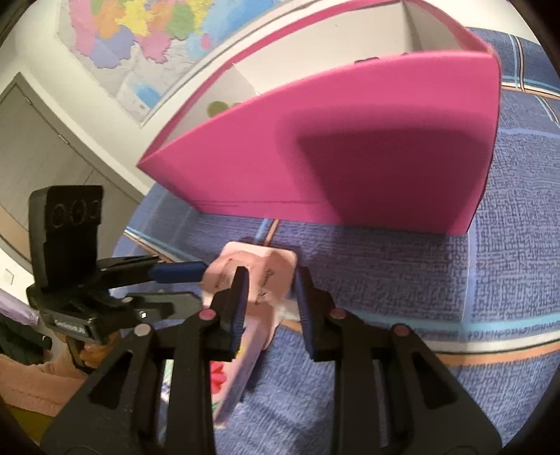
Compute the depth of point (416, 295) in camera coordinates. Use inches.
3.6
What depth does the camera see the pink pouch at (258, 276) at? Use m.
0.141
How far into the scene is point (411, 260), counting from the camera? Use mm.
103
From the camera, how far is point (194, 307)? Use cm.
12.0
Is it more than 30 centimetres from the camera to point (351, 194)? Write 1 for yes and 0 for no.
0
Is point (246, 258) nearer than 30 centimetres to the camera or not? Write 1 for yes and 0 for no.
1
